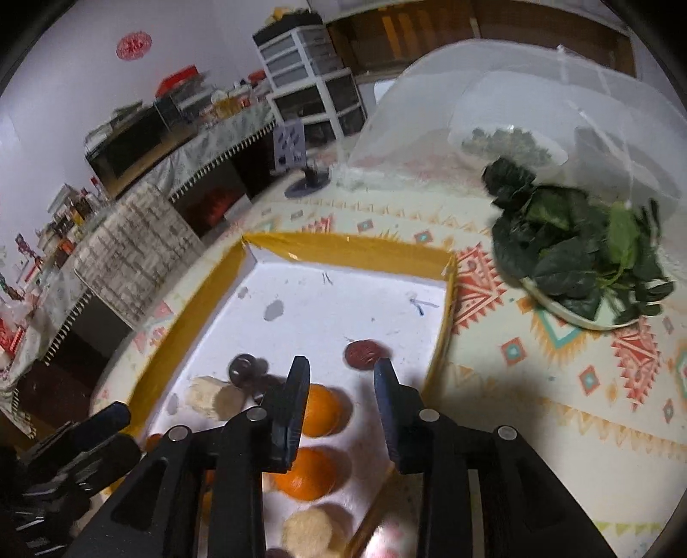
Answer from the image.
<question>Estimate the camera's range to pixel <555, 267>. I need it in meters.</question>
<answer>From the viewpoint of this photo, pixel <555, 267> is 0.127 meters away.</answer>
<question>What depth does the camera see pixel <319, 103> at? I need it in meters.</question>
<answer>The z-distance from the camera to pixel <319, 103> is 1.032 meters.</answer>
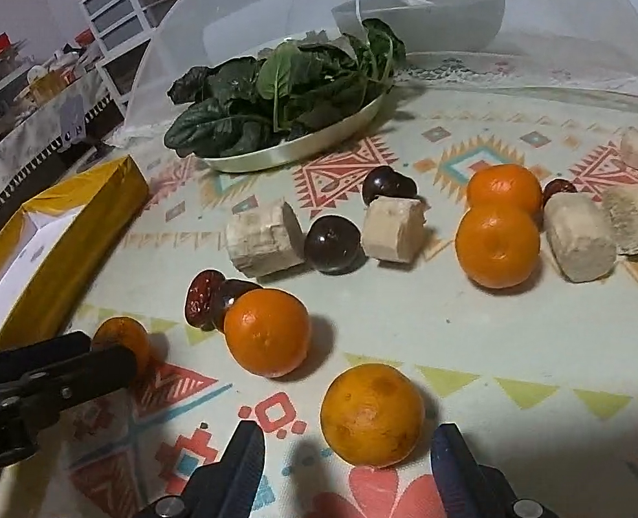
<question>Estimate the camera's range to pixel <199, 57>. I need it in meters.</question>
<answer>From the viewpoint of this photo, pixel <199, 57> is 0.493 meters away.</answer>
<question>What depth does the camera see pixel <528, 290> at? I need it in meters.</question>
<answer>The z-distance from the camera to pixel <528, 290> is 0.153 meters.</answer>
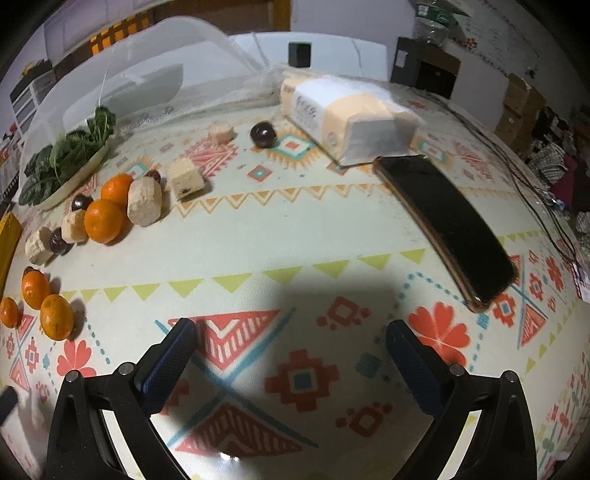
<question>Estimate the camera's range to pixel <290, 207>. I need it in meters.</question>
<answer>From the viewpoint of this photo, pixel <290, 207> is 0.165 meters away.</answer>
<question>What depth does the camera see pixel <192, 278> at? I need it in meters.</question>
<answer>The z-distance from the camera to pixel <192, 278> is 0.132 meters.</answer>
